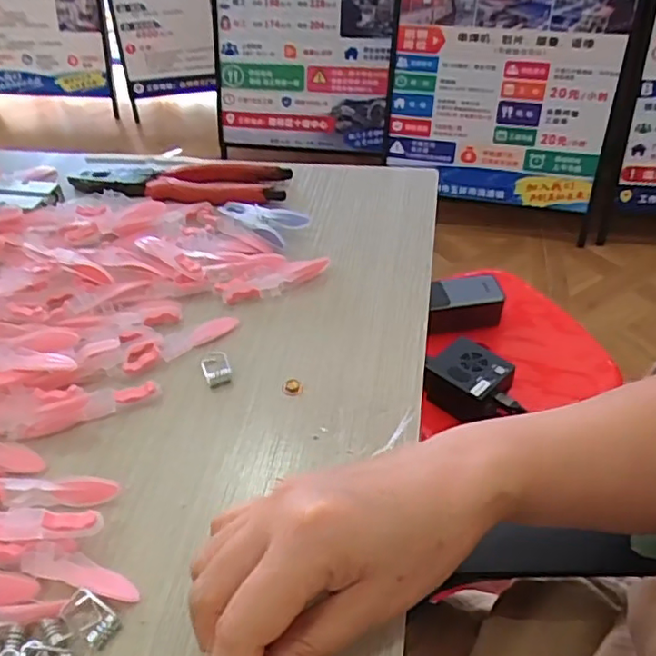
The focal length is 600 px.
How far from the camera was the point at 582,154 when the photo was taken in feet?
5.193

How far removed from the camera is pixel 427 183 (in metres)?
0.493

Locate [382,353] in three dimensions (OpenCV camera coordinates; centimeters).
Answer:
(3.3, 1.6, 36.0)

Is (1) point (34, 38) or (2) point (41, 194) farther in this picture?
(1) point (34, 38)

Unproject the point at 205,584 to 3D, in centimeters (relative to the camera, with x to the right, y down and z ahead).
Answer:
(-4.4, 9.2, 21.5)

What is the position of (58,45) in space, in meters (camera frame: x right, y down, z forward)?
(-1.086, -1.137, 2.413)

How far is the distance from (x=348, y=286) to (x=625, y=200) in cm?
149.3

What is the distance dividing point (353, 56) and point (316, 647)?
193.2cm

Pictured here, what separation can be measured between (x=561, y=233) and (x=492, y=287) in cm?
104.5

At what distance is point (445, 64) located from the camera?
160.6cm

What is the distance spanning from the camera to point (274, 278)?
39.9cm

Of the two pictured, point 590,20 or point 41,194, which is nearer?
point 41,194

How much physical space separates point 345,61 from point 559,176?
76.5 centimetres

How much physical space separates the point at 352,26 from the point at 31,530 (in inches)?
76.98

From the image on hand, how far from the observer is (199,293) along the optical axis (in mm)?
399

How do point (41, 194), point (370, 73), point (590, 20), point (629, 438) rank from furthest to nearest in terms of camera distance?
point (370, 73), point (590, 20), point (41, 194), point (629, 438)

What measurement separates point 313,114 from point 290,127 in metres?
0.087

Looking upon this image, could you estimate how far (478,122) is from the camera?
63.63 inches

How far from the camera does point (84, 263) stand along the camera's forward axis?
1.347ft

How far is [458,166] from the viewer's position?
1.637 m

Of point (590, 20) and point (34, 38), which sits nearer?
point (590, 20)

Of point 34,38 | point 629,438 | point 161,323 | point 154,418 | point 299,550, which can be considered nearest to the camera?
point 299,550

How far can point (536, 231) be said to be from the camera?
1647mm
